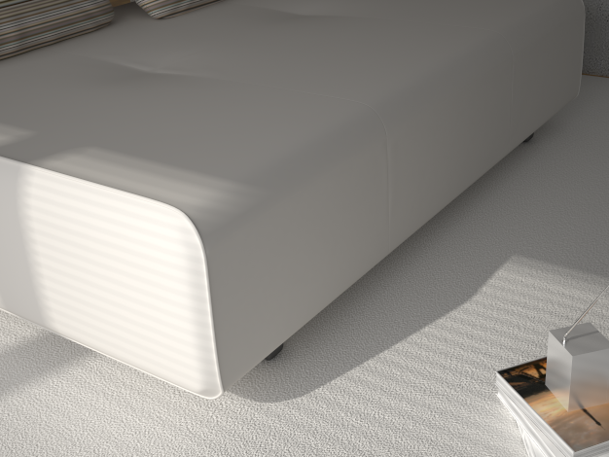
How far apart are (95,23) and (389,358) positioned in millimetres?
1592

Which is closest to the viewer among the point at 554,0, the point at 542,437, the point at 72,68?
the point at 542,437

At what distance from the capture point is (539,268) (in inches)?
92.5

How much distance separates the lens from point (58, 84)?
7.79 ft

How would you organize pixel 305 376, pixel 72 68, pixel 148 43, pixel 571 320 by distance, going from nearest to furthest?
pixel 305 376 → pixel 571 320 → pixel 72 68 → pixel 148 43

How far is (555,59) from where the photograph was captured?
2.96m

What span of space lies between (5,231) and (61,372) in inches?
14.3

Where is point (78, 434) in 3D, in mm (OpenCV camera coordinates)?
(-478, 433, 1861)

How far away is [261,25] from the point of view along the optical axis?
9.38 feet

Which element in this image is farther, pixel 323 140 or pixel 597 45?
pixel 597 45

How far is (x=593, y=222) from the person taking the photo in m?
2.57

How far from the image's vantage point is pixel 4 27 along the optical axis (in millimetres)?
2586

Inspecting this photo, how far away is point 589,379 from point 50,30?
1954mm

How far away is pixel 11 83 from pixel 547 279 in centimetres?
157

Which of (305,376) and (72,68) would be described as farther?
(72,68)

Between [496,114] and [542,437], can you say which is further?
[496,114]

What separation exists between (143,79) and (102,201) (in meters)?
0.77

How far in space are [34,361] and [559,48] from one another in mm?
2010

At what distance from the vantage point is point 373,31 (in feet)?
8.86

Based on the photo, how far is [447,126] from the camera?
7.73ft

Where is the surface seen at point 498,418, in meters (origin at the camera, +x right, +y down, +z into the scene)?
(0.40, 0.39, 1.82)

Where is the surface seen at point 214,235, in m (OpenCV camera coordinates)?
(-0.17, 0.01, 1.63)

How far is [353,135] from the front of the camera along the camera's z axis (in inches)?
78.5
